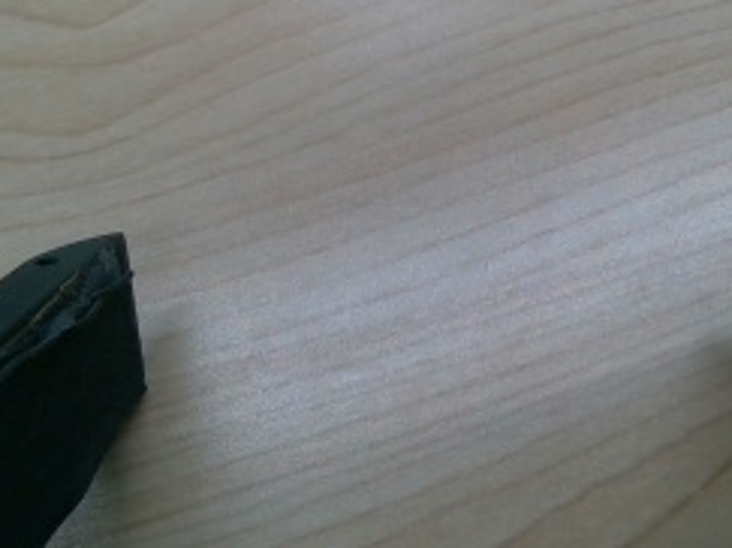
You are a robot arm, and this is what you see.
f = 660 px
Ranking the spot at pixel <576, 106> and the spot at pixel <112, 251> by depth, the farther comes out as the spot at pixel <576, 106>.
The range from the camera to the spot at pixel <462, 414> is 0.10 meters.
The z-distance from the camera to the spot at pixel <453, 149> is 0.12 meters.
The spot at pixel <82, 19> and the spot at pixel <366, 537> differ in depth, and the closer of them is the spot at pixel <366, 537>.
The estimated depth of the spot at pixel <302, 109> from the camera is 0.12 meters.
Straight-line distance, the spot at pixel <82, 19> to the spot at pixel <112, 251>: 0.08 meters.
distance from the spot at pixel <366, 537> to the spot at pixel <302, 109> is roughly 0.08 meters
